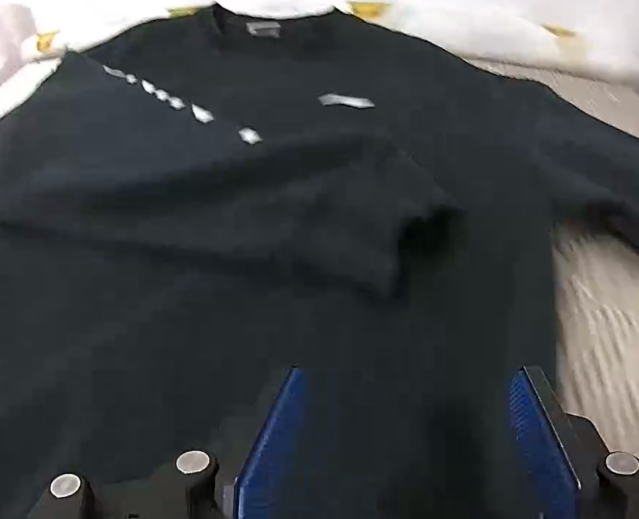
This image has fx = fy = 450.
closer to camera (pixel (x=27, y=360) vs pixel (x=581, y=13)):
Pixel (x=27, y=360).
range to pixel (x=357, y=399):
18.5 cm.
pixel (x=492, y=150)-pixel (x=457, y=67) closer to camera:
Pixel (x=492, y=150).
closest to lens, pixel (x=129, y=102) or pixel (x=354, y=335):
Pixel (x=354, y=335).
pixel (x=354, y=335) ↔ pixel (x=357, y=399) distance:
3.3 cm.
